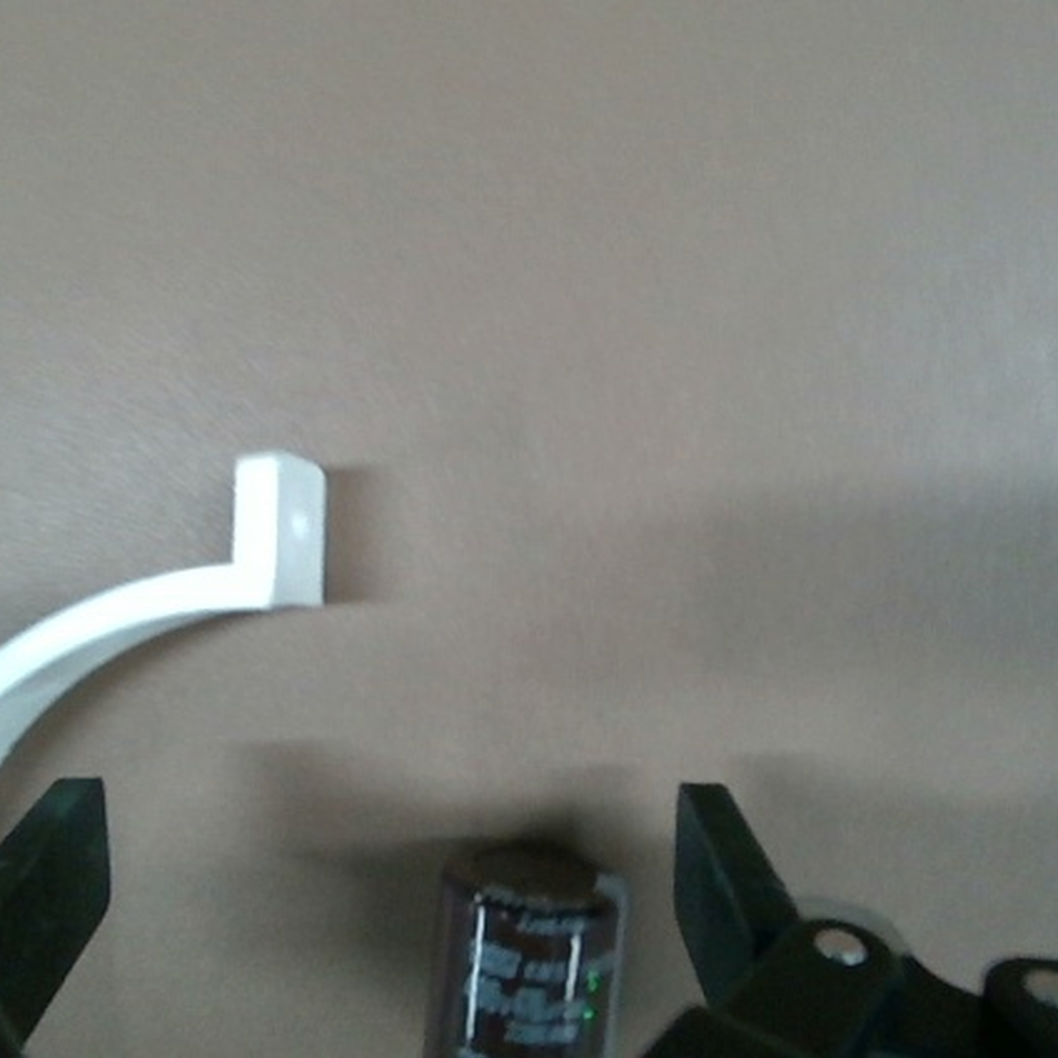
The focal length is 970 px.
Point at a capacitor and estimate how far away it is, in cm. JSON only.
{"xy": [530, 914], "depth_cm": 14.8}
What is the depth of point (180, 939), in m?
0.181
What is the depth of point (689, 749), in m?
0.170
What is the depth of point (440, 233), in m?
0.181
